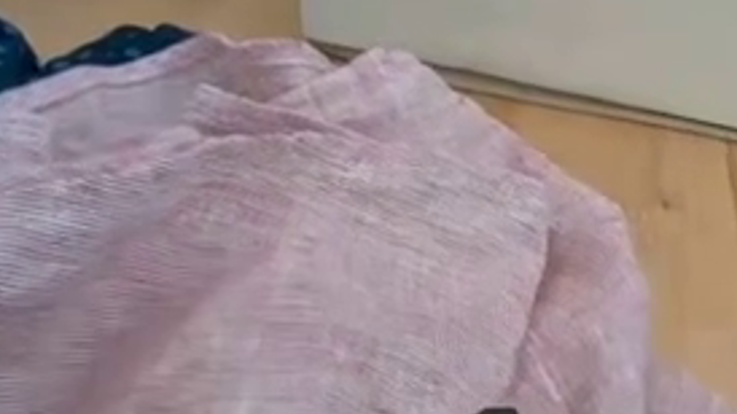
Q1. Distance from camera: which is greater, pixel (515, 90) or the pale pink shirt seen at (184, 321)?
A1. pixel (515, 90)

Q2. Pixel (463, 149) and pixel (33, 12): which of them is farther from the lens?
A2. pixel (33, 12)

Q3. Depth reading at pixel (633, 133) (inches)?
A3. 14.5

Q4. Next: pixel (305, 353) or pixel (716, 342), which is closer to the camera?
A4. pixel (305, 353)

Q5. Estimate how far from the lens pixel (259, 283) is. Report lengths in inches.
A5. 7.8

